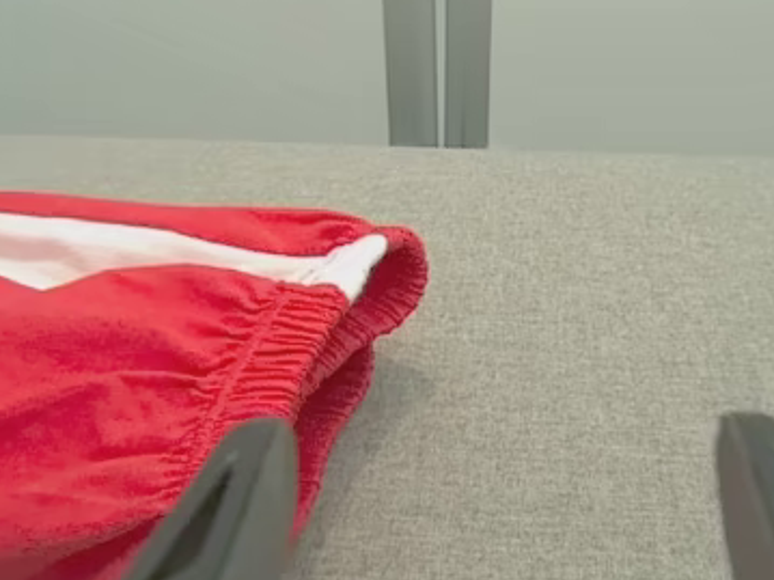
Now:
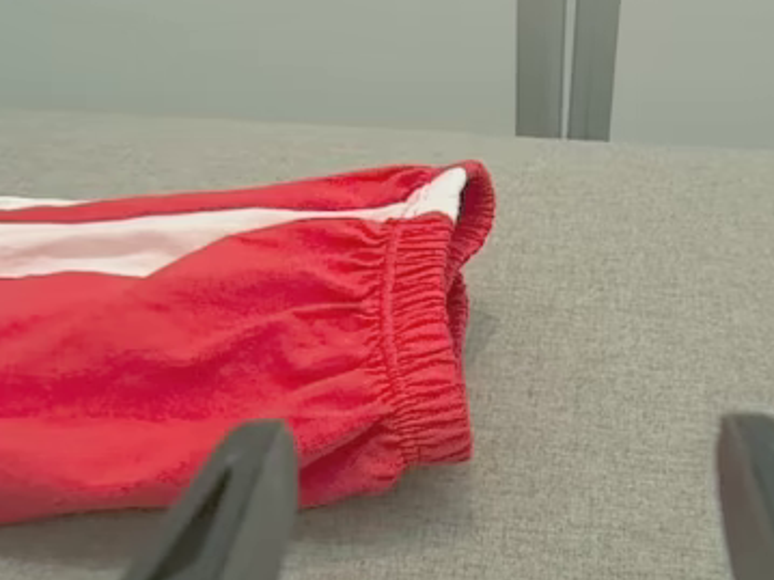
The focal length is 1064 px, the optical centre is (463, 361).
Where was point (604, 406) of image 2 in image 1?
[452, 458]
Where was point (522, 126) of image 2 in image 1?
[395, 135]
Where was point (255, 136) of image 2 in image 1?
[79, 156]
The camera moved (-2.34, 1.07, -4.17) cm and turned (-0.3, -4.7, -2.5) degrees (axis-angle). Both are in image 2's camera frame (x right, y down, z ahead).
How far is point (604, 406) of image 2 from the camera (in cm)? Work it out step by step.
Match in image 1: (452, 458)
Lens distortion: small
Without the rotation = (452, 458) rotated by (0.3, 4.7, 2.5) degrees = (535, 454)
Disparity in x = 535 - 604 = -69 px
Pixels from centre = 535 - 463 = 72 px
Depth = (focal length · move right - pixels from centre · move ahead) / disparity = (1064 · (-2.34) - 72 · (-4.17)) / (-69) = (-2489.76 - (-300.24)) / (-69) = -2189.52 / (-69) = 31.7 cm
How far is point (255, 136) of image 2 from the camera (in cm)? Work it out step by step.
Match in image 1: (79, 156)
Lens distortion: small
Without the rotation = (79, 156) rotated by (0.3, 4.7, 2.5) degrees = (184, 141)
Disparity in x = 184 - 255 = -71 px
Pixels from centre = 184 - 463 = -279 px
Depth = (focal length · move right - pixels from centre · move ahead) / disparity = (1064 · (-2.34) - (-279) · (-4.17)) / (-71) = (-2489.76 - 1163.43) / (-71) = -3653.19 / (-71) = 51.5 cm
